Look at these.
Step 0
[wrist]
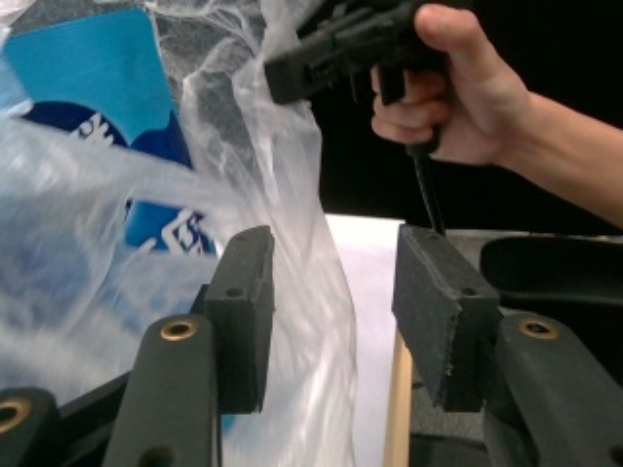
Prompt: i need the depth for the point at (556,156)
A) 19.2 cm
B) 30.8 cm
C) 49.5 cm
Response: B

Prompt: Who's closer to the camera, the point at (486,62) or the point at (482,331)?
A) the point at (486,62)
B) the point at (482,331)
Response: B

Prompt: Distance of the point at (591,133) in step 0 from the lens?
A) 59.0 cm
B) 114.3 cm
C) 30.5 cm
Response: C

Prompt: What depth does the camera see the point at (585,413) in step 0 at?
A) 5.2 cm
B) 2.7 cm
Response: A

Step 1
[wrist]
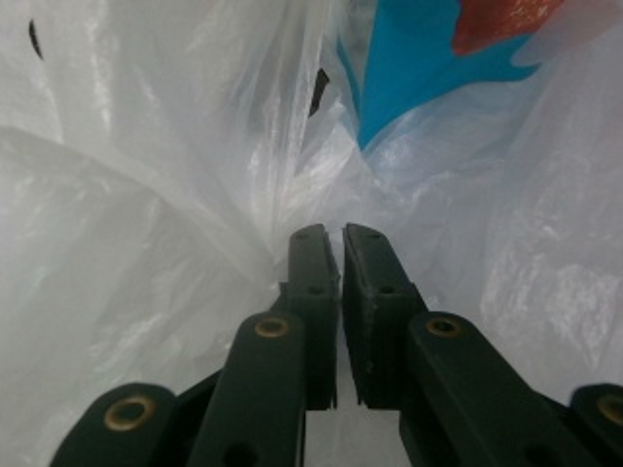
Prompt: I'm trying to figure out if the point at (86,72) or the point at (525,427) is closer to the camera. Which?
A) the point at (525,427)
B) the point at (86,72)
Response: A

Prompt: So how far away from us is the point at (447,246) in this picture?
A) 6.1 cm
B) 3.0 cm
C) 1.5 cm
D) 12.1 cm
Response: D

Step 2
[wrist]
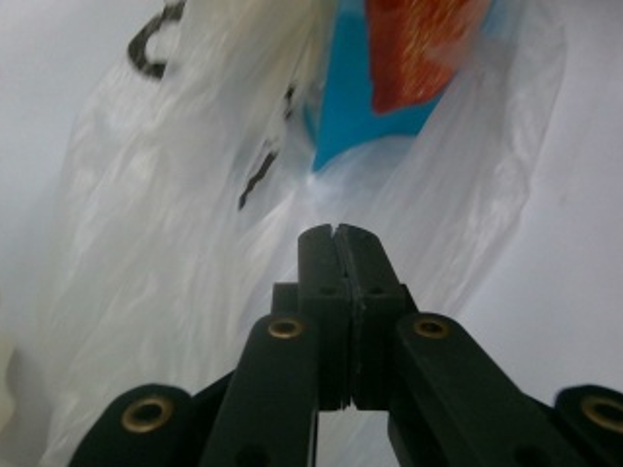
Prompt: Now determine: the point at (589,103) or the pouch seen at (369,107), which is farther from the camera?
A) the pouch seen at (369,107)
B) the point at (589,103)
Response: B

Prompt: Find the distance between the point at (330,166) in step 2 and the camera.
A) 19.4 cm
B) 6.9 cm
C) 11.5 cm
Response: A

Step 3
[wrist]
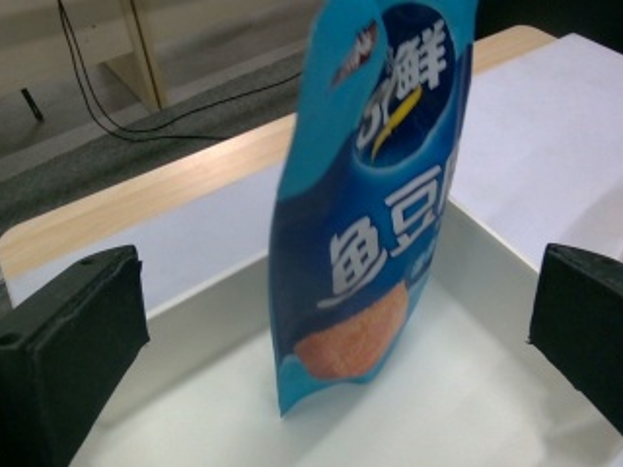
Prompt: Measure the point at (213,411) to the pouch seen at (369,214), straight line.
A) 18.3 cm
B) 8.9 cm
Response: A

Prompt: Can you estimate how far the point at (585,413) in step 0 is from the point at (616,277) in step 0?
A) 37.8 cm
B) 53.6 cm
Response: A

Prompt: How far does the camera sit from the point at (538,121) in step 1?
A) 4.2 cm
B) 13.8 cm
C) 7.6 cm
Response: B

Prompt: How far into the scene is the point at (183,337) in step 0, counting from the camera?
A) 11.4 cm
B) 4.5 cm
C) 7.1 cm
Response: C

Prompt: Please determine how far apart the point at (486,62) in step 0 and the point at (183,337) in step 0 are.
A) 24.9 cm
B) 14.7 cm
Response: A

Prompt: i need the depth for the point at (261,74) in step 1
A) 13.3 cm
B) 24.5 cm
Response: A

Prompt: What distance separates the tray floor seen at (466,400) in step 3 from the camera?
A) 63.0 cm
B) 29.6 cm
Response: B

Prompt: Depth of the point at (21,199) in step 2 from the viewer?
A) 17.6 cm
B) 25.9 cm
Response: A

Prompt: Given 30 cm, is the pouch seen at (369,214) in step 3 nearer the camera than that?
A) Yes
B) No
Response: A

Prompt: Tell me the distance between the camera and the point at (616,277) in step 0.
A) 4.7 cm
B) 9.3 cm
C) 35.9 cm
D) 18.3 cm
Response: C

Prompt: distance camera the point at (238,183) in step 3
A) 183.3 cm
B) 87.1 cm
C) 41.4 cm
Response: C

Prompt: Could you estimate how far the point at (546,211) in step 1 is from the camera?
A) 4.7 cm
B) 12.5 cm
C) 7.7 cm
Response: B

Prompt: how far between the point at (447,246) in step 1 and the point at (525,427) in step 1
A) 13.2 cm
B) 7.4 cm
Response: B

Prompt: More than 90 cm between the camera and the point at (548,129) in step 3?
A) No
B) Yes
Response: A

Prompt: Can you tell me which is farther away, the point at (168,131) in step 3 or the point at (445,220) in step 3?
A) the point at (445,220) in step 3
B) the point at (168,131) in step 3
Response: B

